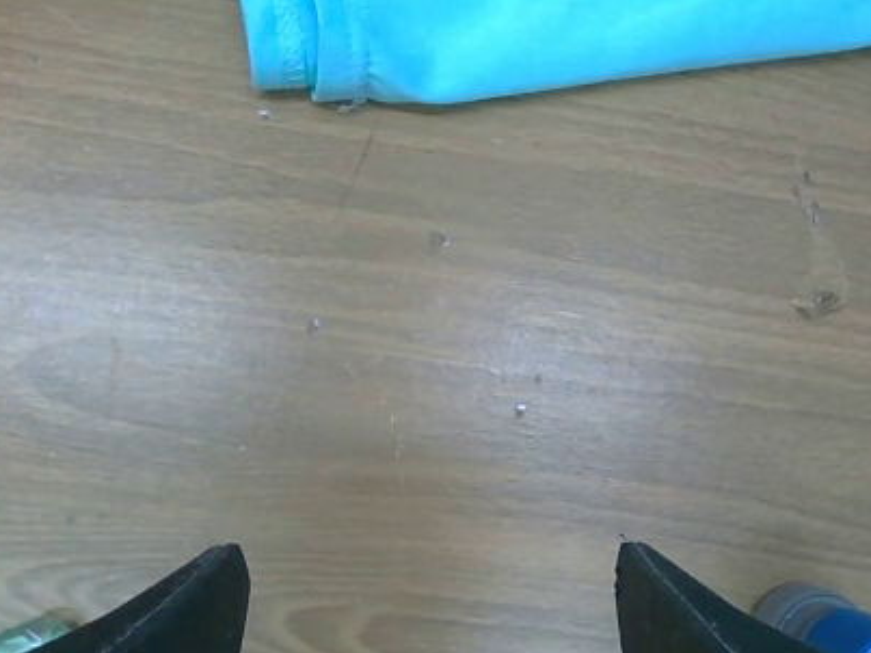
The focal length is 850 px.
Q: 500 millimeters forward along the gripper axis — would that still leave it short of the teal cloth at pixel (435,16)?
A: no
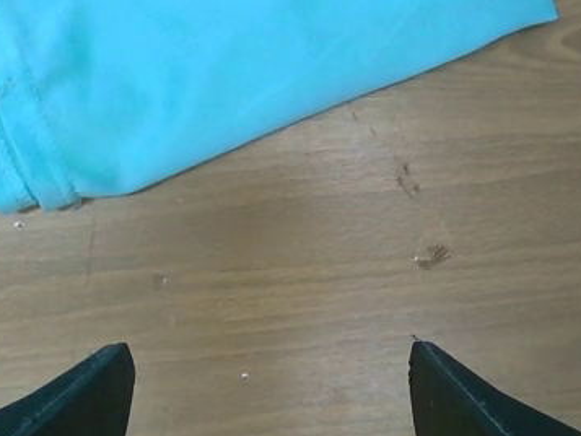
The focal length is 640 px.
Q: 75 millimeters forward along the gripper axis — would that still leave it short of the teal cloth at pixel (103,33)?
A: yes
